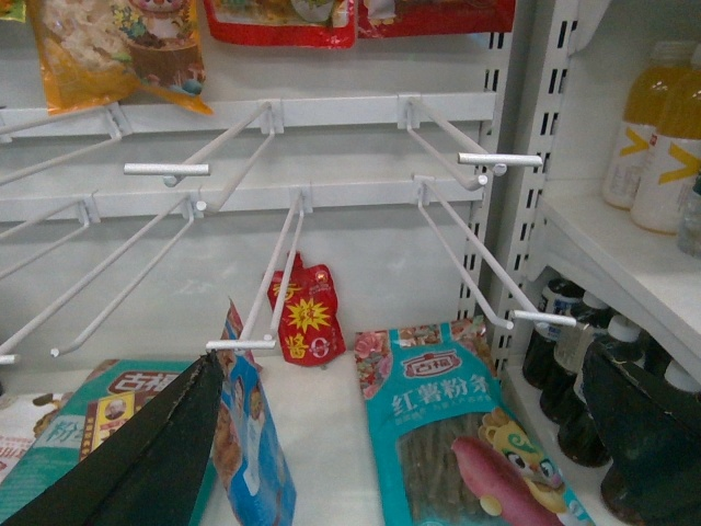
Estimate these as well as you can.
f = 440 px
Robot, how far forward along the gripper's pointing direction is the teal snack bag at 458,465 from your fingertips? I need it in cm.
21.5 cm forward.

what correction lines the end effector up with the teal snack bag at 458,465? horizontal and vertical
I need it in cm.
Go 9.3 cm right and 33.2 cm down.

